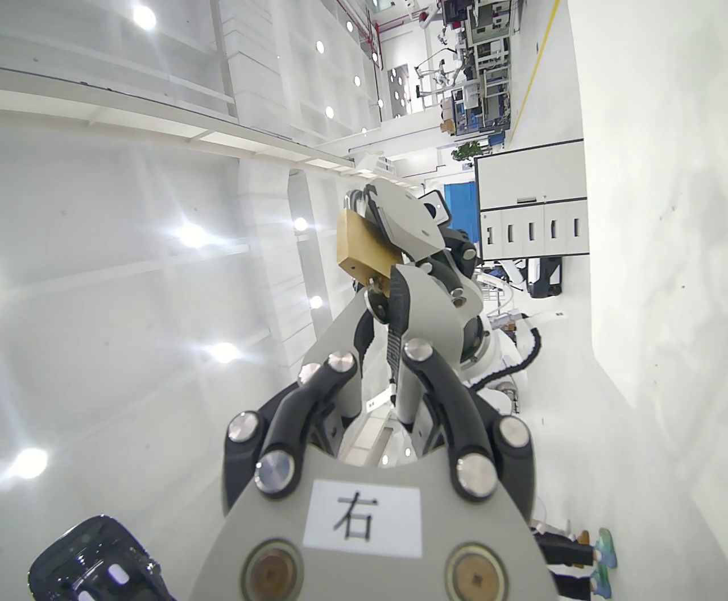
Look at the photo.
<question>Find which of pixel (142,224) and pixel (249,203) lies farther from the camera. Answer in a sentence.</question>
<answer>Pixel (249,203) sits farther back.</answer>
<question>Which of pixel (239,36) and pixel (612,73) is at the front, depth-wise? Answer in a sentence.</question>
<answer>That's pixel (612,73).</answer>
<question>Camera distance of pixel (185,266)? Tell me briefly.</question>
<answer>Roughly 3.5 m.</answer>
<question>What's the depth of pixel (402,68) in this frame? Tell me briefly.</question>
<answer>Approximately 6.5 m.</answer>
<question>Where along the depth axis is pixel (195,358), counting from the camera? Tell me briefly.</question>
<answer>Roughly 3.6 m from the viewpoint.</answer>
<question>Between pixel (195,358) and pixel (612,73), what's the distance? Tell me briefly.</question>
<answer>Roughly 4.4 m in a straight line.</answer>
